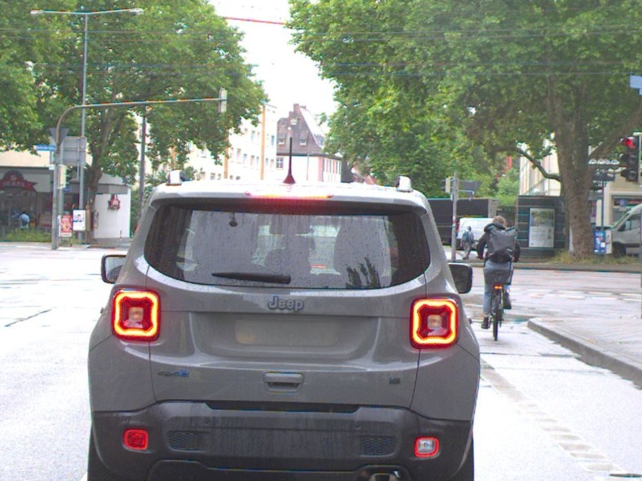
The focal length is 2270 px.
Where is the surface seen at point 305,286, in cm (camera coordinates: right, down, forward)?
(-7, 20, 988)

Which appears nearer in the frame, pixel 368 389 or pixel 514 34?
pixel 368 389

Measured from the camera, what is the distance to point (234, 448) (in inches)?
385

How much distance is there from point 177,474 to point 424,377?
115 cm

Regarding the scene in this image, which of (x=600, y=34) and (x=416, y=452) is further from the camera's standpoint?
(x=600, y=34)

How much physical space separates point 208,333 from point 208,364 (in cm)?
14

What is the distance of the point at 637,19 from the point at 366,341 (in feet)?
233

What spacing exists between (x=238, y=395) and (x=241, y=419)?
104mm

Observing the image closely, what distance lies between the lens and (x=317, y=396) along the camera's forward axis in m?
9.82

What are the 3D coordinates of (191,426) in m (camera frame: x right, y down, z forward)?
(-0.56, 0.80, 9.85)

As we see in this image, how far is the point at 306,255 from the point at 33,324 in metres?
21.1

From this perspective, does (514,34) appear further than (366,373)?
Yes

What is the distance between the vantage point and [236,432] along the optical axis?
32.1 ft

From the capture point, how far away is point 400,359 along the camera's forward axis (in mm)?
9882

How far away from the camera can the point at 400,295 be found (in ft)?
32.2

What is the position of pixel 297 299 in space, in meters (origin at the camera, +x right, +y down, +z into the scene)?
(-0.10, 0.26, 9.89)

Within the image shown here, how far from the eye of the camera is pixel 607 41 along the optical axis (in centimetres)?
7906

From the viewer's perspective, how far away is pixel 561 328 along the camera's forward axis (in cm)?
3281

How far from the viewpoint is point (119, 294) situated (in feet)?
33.0

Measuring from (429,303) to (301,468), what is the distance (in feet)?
2.98

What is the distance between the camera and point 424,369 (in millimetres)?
9895
